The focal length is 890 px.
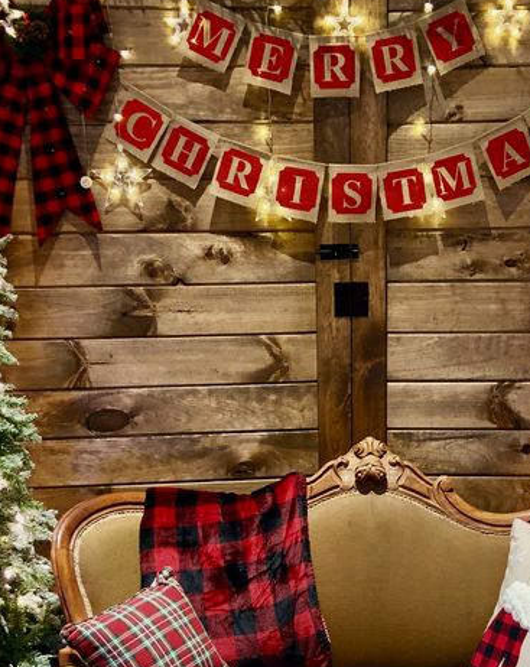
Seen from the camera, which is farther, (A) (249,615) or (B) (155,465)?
(B) (155,465)

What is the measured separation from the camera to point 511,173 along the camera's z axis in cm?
302

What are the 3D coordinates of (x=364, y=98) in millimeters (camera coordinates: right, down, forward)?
(343, -788, 3088)

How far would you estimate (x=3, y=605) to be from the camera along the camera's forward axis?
2.53 metres

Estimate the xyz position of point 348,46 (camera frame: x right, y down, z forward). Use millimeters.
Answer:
(285, -945, 3053)

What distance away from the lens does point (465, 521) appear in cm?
249

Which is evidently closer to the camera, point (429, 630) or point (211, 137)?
point (429, 630)

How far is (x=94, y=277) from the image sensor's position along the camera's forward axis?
3213mm

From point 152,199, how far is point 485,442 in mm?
1456

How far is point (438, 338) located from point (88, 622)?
5.13ft

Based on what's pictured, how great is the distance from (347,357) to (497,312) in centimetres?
56

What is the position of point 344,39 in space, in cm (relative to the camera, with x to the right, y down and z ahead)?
(27, -97, 306)

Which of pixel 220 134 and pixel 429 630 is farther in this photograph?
pixel 220 134

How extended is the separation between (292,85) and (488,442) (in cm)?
141

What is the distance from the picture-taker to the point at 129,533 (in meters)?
2.54

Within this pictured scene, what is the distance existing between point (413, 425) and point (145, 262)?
1.11 meters

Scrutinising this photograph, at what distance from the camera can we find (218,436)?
3219 millimetres

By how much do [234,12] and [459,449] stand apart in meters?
1.69

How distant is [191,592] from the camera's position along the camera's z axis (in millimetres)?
2470

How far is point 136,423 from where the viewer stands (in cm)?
322

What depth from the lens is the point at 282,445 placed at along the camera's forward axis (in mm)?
3212
